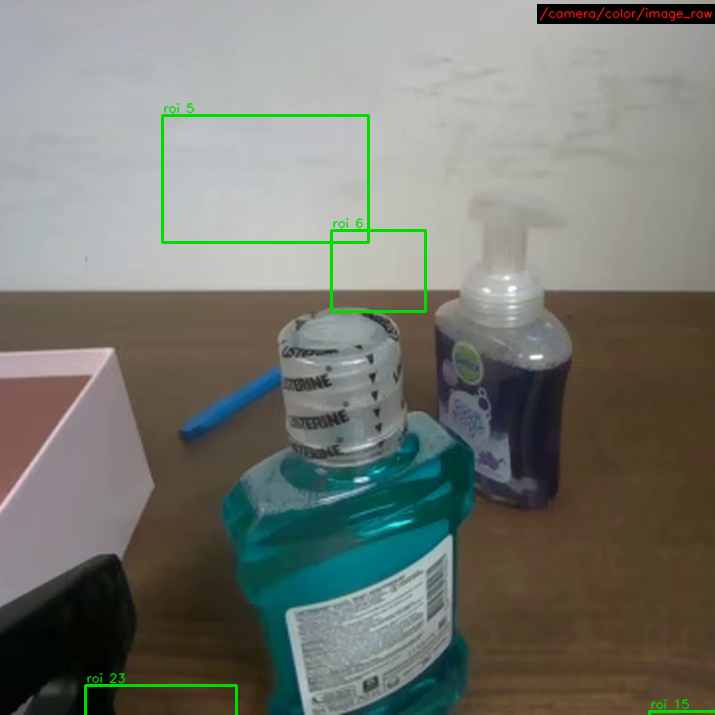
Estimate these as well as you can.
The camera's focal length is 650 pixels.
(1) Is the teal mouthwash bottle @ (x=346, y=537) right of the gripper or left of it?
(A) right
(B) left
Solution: (B)
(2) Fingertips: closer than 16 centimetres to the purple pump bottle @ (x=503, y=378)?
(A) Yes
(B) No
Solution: (B)
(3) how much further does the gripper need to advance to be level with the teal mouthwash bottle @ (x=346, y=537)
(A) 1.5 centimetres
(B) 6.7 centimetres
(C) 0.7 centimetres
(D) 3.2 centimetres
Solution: (B)
